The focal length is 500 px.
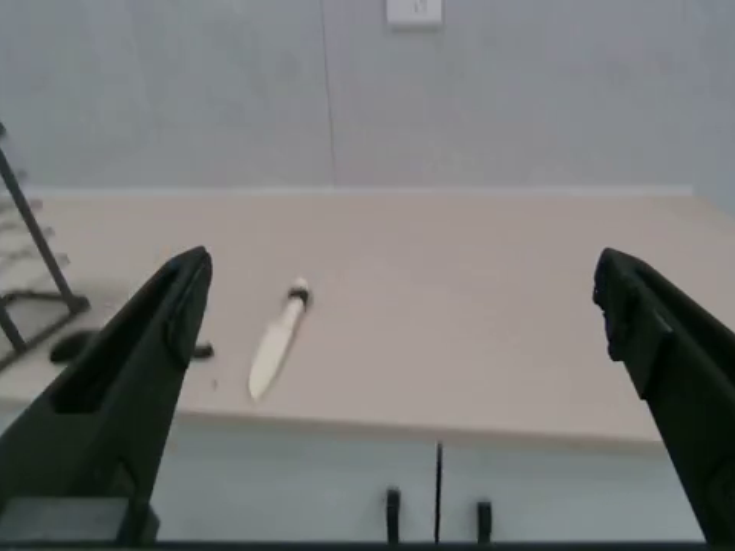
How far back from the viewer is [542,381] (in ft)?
1.367

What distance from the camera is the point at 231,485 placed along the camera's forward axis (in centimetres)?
49.3

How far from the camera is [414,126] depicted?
0.885m

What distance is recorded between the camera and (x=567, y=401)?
1.313 feet

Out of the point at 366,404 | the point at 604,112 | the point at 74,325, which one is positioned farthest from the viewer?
the point at 604,112

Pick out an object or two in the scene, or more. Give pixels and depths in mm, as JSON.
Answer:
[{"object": "knife", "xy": [276, 340], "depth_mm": 471}]

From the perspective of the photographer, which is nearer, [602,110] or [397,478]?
[397,478]

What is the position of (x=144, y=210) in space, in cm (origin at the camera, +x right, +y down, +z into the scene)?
(-35.7, -10.4, 79.8)

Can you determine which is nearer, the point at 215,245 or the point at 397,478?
the point at 397,478

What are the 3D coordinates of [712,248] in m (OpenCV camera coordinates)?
(0.432, -0.034, 0.617)

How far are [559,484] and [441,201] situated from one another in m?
0.452

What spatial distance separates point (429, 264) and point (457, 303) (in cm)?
9.4

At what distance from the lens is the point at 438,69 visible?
2.739 ft

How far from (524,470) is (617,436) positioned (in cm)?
8.9

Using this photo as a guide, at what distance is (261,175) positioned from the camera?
3.143 ft

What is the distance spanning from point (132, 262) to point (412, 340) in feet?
1.293

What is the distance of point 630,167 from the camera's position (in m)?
0.884

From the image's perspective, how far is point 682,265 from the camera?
57.9 centimetres
